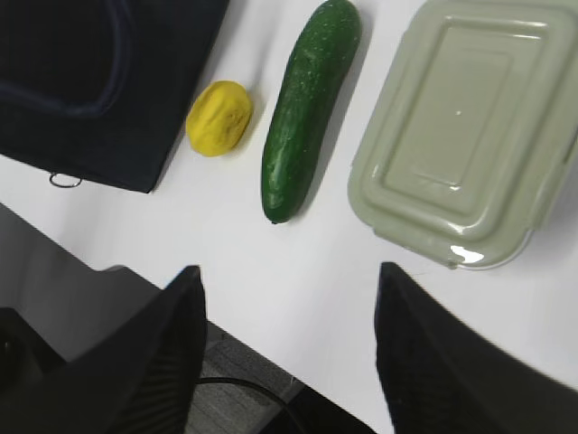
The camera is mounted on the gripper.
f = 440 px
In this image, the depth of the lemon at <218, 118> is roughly 0.374 m.
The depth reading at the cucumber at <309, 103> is 0.325 m.
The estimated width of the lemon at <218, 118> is 0.050 m.
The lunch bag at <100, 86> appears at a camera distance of 0.336 m.
